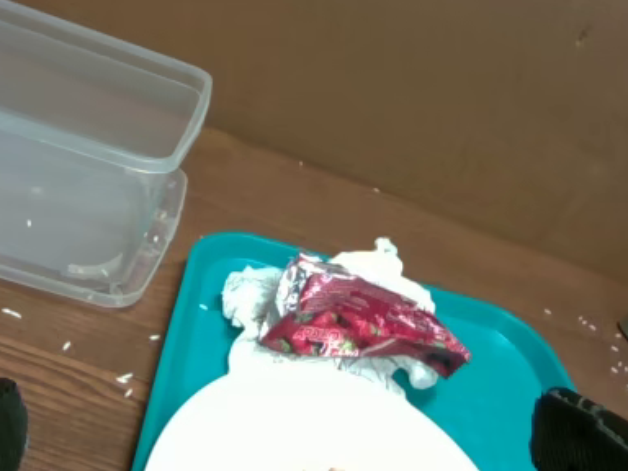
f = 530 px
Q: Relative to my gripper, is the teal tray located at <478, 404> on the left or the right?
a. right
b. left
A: a. right
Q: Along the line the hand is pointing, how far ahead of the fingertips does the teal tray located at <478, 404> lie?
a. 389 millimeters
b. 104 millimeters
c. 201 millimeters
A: c. 201 millimeters
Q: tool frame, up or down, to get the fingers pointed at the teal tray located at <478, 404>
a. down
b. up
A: a. down
